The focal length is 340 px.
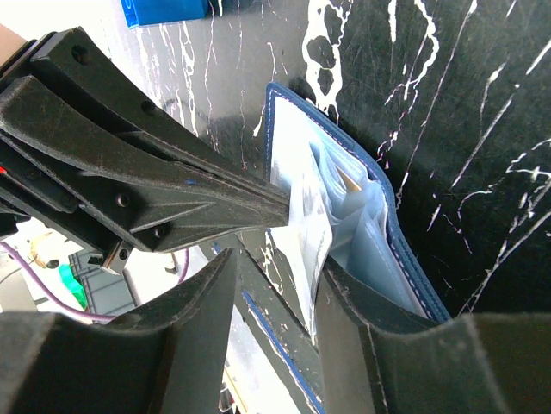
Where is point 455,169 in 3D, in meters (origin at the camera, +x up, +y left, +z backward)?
(0.012, -0.052, -0.098)

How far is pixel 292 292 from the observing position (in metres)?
0.238

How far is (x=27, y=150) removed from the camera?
0.125 meters

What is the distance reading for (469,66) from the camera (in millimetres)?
85

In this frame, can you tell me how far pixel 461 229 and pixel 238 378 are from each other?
1.952 feet

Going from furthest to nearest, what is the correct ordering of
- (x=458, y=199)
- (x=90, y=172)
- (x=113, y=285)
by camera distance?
1. (x=113, y=285)
2. (x=90, y=172)
3. (x=458, y=199)

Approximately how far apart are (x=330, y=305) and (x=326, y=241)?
0.038m

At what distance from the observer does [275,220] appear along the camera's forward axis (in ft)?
0.537

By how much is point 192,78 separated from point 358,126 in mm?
182

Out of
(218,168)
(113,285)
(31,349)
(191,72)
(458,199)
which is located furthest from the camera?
(113,285)

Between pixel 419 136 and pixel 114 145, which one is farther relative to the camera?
pixel 114 145

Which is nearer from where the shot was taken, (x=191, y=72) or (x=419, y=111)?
(x=419, y=111)

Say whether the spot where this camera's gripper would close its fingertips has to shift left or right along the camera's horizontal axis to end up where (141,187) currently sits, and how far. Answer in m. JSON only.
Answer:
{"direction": "left", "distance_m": 0.063}

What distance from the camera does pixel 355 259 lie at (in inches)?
5.21

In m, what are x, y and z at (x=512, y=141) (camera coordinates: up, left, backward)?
(0.017, -0.058, -0.082)

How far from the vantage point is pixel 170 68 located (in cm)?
30.3

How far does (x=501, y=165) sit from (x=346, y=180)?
0.055 meters

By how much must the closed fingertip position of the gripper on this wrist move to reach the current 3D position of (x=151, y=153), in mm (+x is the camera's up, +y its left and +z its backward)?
(45, 54, 0)

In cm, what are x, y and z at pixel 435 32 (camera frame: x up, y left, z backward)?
(4.7, -4.2, -8.9)

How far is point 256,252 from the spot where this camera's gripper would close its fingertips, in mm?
126

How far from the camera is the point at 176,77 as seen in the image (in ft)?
0.963

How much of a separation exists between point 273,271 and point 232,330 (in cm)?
27.4

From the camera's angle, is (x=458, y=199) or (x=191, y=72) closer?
(x=458, y=199)

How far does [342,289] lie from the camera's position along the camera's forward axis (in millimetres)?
95

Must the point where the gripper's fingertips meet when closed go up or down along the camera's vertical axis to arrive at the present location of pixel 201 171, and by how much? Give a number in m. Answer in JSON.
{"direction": "up", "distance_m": 0.037}

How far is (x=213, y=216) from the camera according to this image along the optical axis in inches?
6.73

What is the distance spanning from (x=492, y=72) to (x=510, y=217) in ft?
0.123
